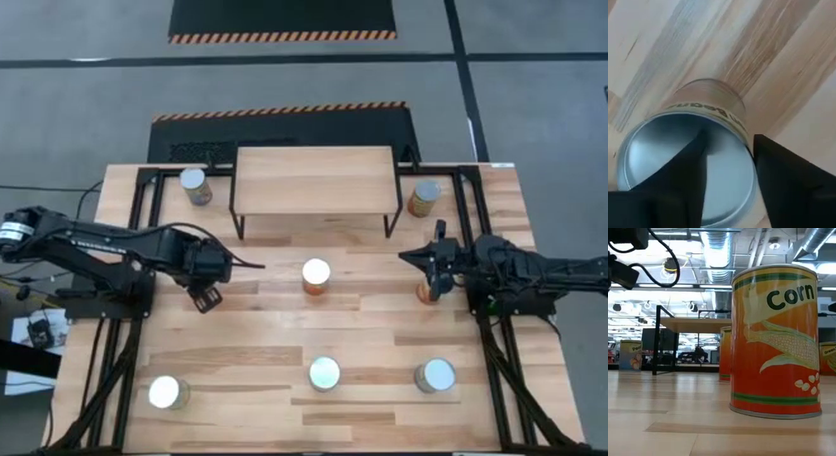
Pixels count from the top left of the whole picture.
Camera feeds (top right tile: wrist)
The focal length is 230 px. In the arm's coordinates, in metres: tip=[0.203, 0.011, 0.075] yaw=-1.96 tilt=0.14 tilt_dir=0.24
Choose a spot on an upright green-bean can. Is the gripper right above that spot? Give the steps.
Upright green-bean can: at (723, 167)
Going straight down, the gripper lands at: (730, 145)
Offset right in the image ≈ -0.002 m
Offset up in the image ≈ -0.007 m
Image right, in the arm's axes = (cos(yaw), sin(yaw)) = (cos(-1.96), sin(-1.96)) = (-0.379, -0.925)
Image up, in the arm's axes = (-sin(yaw), cos(yaw)) = (0.925, -0.379)
Move = offset right × image right + offset up × image up = -0.002 × (-0.379, -0.925) + (-0.007) × (0.925, -0.379) = (-0.006, 0.005) m
New position = tip + move = (0.203, 0.011) + (-0.006, 0.005) = (0.197, 0.016) m
Length of the move = √((-0.006)² + 0.005²) = 0.008 m
Lined up (within 0.02 m)? 0.008 < 0.02, so yes
